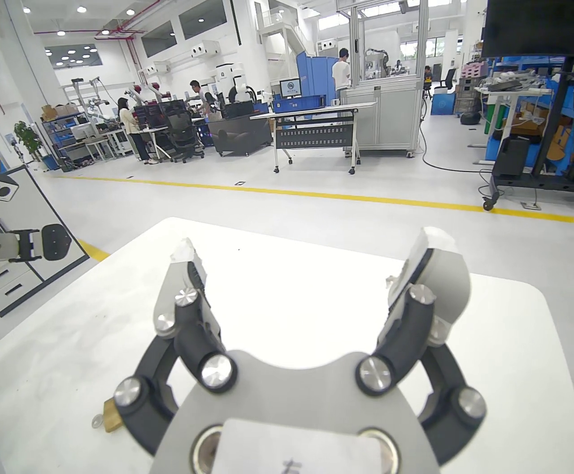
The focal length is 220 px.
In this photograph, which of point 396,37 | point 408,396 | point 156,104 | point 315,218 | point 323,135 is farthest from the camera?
point 156,104

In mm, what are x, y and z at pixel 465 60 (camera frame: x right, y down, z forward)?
(4320, -4186, 4784)

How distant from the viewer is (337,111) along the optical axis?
2.557 m

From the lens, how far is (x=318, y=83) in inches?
178.33

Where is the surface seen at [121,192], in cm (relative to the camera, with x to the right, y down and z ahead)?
(-305.7, -70.4, 374.4)

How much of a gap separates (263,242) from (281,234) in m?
1.318

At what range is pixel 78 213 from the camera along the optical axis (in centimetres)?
321.1

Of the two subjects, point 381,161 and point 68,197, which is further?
point 68,197

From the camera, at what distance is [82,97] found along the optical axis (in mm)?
5033

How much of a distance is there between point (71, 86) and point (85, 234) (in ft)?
18.301

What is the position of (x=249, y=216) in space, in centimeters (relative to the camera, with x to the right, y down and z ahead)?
(-41.7, -14.8, 226.6)

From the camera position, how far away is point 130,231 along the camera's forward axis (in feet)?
7.812

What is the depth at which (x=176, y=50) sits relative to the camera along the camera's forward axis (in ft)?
19.727

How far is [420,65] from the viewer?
2.430m

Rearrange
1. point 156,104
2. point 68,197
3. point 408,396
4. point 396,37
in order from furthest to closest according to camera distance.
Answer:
point 156,104, point 68,197, point 396,37, point 408,396

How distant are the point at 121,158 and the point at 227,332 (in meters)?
7.584

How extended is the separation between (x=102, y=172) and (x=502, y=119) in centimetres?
788.8

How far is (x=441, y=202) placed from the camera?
5.948 ft

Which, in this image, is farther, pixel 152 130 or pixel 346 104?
pixel 152 130

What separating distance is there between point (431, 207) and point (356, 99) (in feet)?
6.562

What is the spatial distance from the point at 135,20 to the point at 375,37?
710.5 centimetres

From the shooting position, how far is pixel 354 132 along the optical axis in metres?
2.543

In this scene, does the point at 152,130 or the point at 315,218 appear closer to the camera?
the point at 315,218
